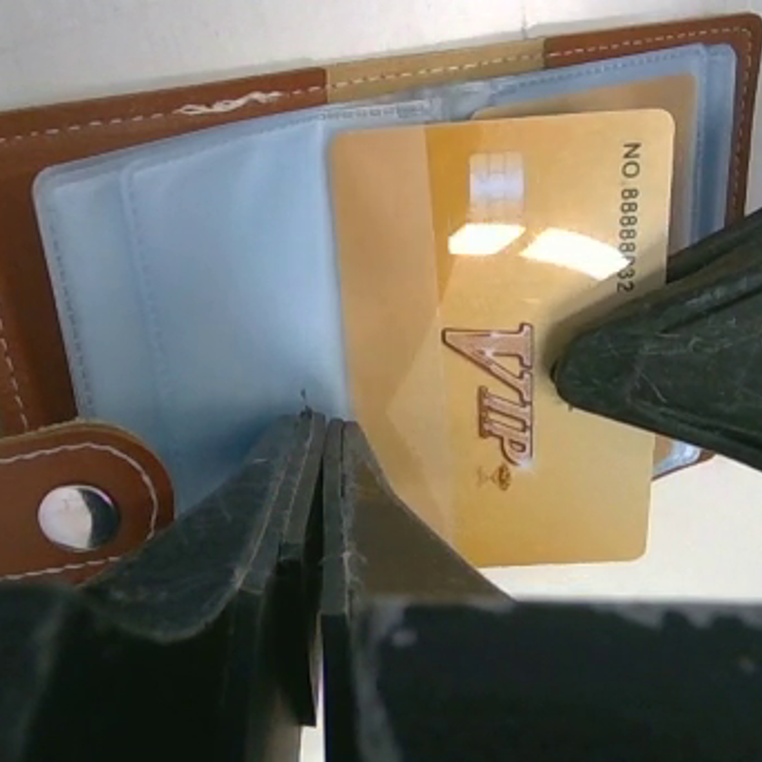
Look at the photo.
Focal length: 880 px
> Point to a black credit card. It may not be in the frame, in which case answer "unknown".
unknown
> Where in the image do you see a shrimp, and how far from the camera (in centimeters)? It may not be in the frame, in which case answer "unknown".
unknown
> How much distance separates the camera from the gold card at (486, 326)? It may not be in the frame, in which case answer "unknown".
14.8 centimetres
